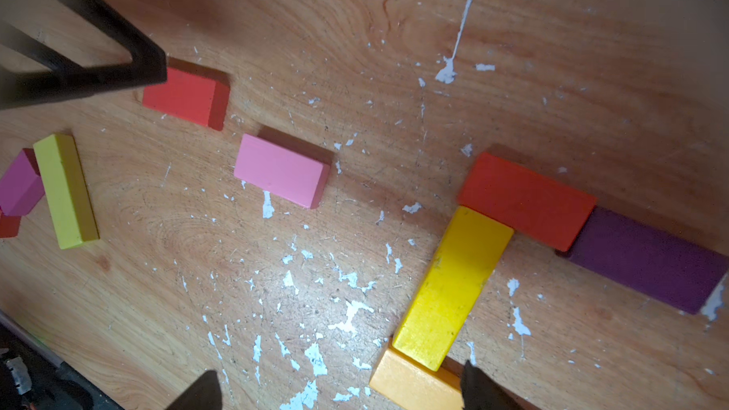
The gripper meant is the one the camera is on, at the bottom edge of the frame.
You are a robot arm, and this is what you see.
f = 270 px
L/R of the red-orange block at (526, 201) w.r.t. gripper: right
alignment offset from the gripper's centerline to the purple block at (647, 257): right 14.7 centimetres, up 1.8 centimetres
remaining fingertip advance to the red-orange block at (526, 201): 7.2 centimetres
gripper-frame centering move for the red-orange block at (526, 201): right 9.6 centimetres, up 3.7 centimetres
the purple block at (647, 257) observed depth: 13.1 centimetres
